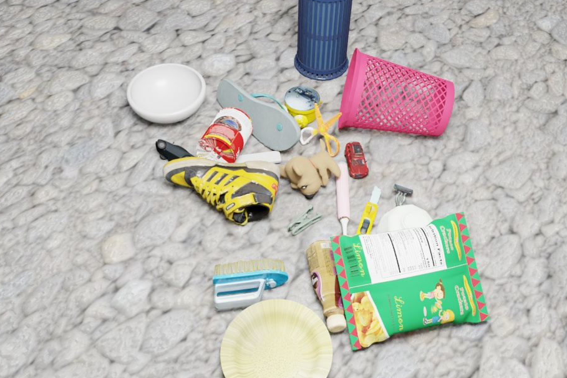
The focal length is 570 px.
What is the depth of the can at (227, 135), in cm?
121.9
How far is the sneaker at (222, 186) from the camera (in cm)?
114.1
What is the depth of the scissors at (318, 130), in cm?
125.5
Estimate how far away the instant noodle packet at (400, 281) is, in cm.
101.1
